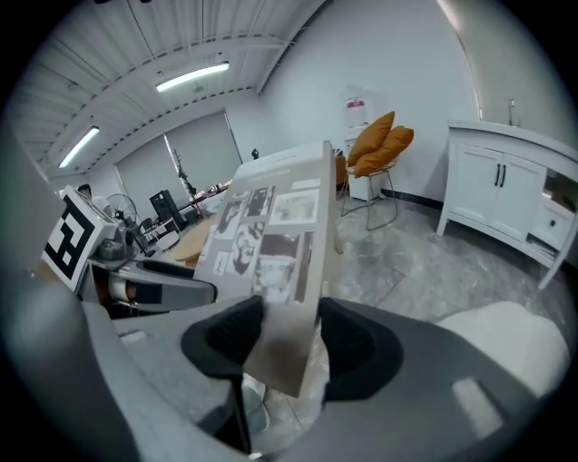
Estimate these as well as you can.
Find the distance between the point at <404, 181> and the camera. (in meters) Roughly 1.17 m
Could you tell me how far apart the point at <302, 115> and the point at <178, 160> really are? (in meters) Roughly 2.70 m
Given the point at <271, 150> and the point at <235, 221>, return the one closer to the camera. The point at <235, 221>
